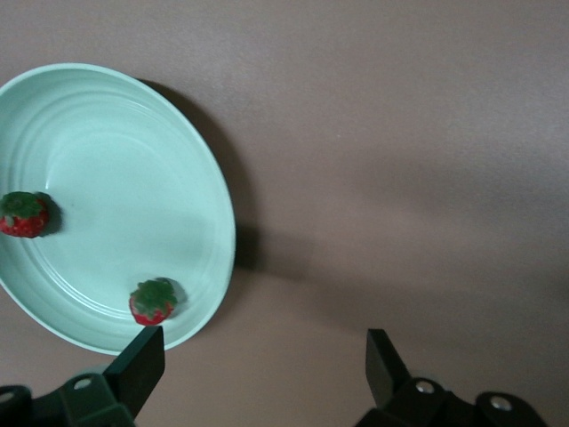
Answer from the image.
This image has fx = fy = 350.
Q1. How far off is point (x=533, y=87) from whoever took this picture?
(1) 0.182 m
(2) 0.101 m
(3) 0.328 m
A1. 1

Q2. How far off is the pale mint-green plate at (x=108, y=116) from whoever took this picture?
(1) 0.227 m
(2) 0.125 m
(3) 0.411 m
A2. 1

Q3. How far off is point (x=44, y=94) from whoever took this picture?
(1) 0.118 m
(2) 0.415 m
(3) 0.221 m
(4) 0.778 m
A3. 3

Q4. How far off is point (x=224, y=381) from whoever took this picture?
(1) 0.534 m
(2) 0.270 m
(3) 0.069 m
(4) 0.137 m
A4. 2

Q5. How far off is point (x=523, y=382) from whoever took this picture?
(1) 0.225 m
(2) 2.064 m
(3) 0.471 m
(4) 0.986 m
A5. 1

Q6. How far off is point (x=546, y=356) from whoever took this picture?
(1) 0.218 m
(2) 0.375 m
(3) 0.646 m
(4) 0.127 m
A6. 1

